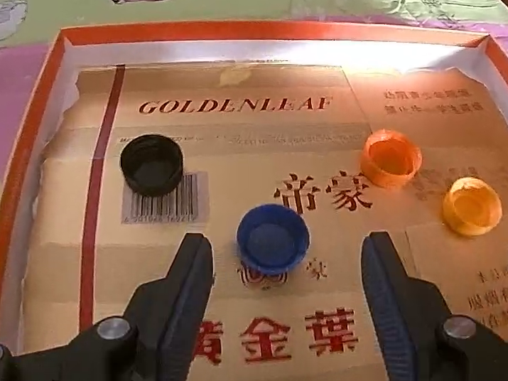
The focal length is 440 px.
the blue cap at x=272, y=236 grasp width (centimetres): 3.0
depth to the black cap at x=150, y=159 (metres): 0.197
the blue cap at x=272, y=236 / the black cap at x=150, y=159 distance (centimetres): 6.8
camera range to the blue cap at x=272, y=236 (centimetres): 18.1
